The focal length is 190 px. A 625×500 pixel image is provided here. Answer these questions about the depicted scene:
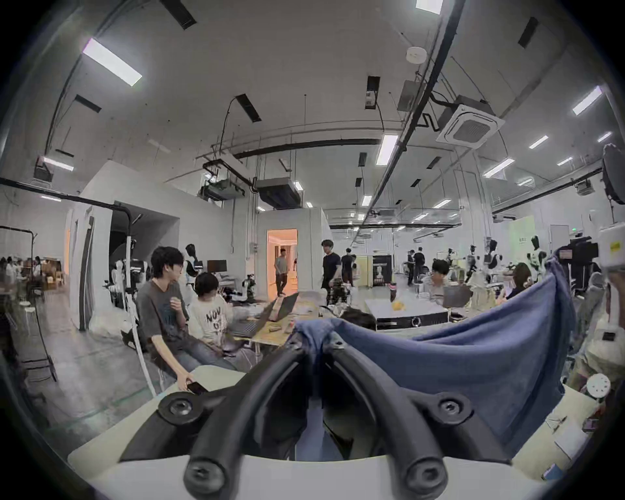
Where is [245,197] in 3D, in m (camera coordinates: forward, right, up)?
(5.969, -2.338, 1.830)

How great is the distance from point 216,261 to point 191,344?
13.796 ft

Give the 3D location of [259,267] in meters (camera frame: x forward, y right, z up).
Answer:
(6.204, -1.853, -0.590)

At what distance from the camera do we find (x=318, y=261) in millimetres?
6241

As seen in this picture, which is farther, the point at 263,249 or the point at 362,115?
the point at 263,249

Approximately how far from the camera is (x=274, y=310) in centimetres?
134.9

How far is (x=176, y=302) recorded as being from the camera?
106.5cm

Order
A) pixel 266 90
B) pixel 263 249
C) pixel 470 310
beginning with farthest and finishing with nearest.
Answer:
pixel 263 249, pixel 266 90, pixel 470 310

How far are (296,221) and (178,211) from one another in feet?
12.464

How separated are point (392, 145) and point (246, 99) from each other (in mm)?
3756

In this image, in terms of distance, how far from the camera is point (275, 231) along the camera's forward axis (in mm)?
6414

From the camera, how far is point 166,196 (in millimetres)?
3524

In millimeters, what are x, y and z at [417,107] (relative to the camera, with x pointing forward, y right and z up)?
(2130, 1727, 2372)

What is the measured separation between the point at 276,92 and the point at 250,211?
3909 millimetres

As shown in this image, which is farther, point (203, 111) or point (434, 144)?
point (434, 144)

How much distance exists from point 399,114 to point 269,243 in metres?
5.855

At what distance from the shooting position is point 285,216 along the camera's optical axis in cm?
640.3

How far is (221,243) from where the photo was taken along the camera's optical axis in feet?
18.061

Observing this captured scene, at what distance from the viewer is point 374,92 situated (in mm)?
3313

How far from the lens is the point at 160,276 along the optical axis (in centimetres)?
100.9

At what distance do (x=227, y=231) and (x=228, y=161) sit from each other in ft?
9.415

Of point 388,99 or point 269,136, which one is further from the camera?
point 269,136

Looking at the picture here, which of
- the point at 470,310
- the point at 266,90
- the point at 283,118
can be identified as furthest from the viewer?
the point at 283,118
